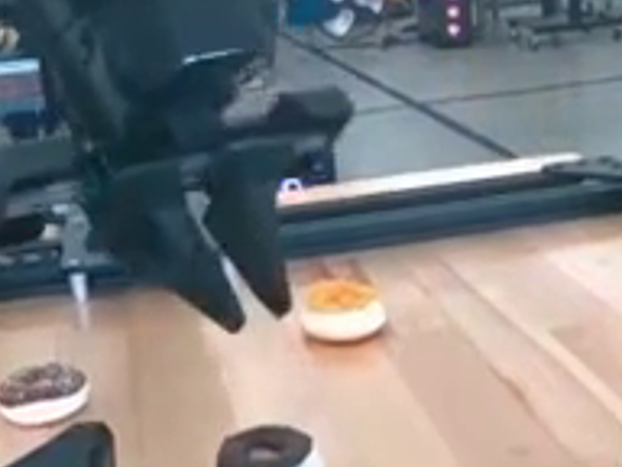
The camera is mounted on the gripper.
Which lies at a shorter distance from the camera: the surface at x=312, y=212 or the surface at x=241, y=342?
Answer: the surface at x=241, y=342
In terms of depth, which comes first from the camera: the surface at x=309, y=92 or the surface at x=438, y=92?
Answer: the surface at x=309, y=92
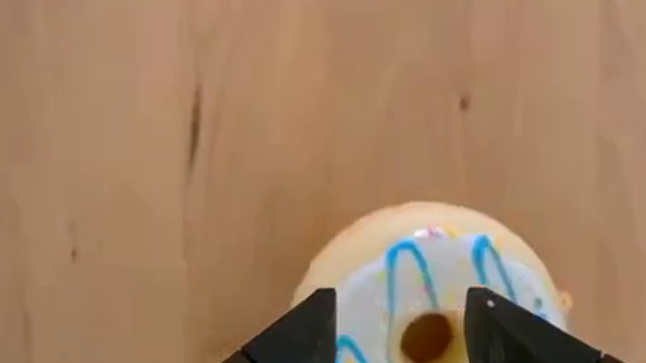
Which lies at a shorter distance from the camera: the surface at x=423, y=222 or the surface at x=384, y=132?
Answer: the surface at x=423, y=222
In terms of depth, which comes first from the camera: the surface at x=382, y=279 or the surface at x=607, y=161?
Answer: the surface at x=382, y=279
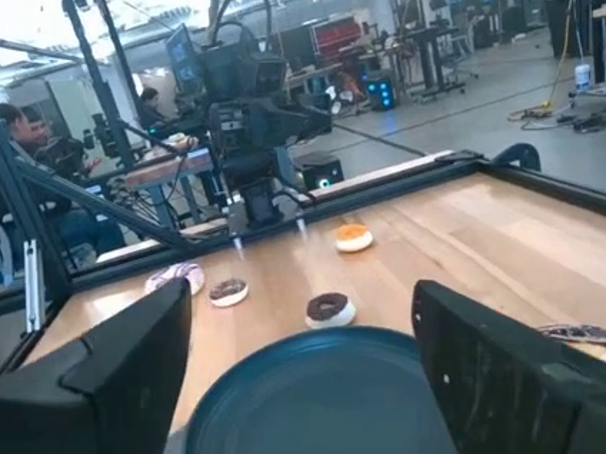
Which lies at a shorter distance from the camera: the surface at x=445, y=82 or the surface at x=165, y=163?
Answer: the surface at x=165, y=163
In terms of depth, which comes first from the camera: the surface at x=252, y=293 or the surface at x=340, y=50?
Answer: the surface at x=252, y=293
